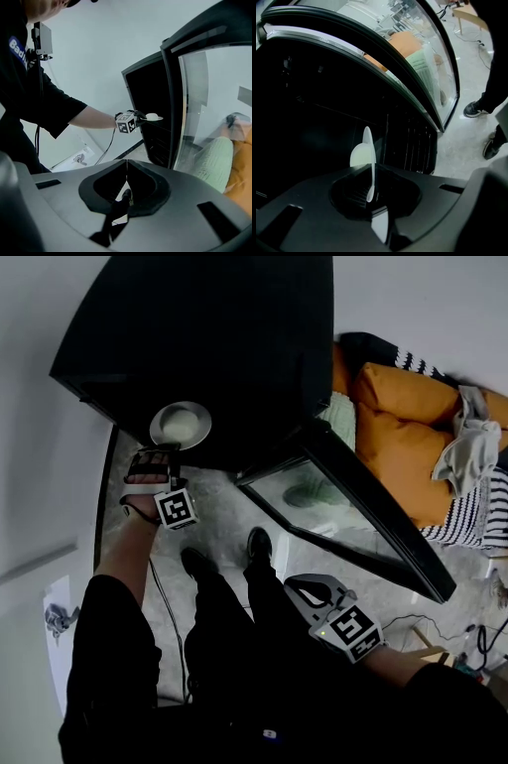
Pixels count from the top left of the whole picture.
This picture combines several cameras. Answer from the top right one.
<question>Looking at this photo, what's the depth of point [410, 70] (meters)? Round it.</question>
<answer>It's 0.15 meters away.</answer>
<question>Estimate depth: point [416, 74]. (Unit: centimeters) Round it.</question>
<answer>Its depth is about 16 centimeters.</answer>
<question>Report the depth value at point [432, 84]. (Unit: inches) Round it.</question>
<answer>13 inches from the camera.</answer>
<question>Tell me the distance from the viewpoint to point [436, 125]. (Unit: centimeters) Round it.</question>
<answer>It's about 47 centimeters away.</answer>
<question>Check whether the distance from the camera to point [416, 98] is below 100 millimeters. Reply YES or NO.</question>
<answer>NO</answer>
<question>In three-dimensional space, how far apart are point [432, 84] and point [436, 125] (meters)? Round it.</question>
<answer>Straight line: 0.28 meters.</answer>
